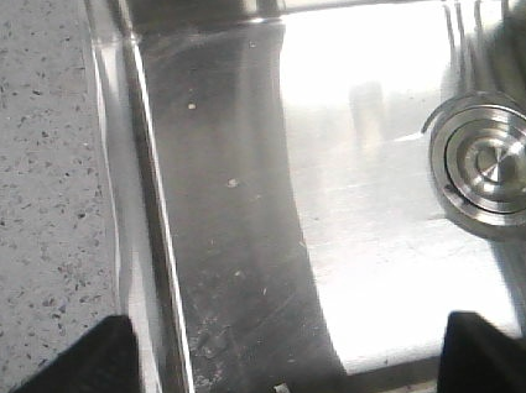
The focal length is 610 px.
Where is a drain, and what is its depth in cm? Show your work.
Position in the image: (495, 167)
Edge pixels: (476, 93), (515, 237)
Apparent span = √((515 − 476)² + (237 − 93)²) = 149 px
True span ≈ 13.1 cm
Distance from the camera = focal length × true span / apparent span = 610 × 13.1 / 149 = 53.6 cm
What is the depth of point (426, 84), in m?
0.527
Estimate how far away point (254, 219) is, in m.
0.464
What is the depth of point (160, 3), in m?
0.470
